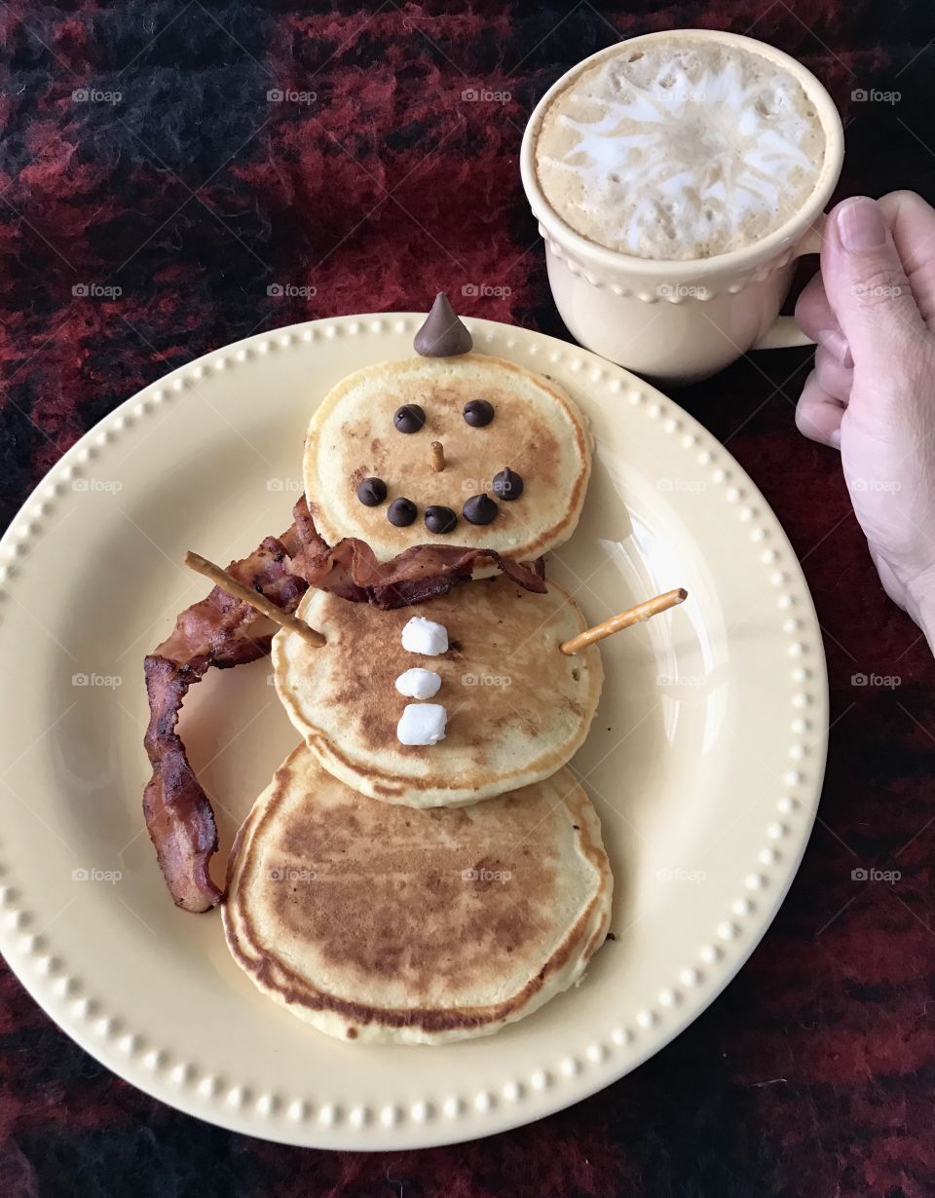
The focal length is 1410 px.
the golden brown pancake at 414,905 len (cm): 11.6
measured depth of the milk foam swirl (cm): 45.1
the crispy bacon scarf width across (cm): 2.6
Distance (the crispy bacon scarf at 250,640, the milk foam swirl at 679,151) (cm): 21.0
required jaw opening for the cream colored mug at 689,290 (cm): 10.9
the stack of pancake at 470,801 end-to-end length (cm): 22.8
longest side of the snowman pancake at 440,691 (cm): 10.0
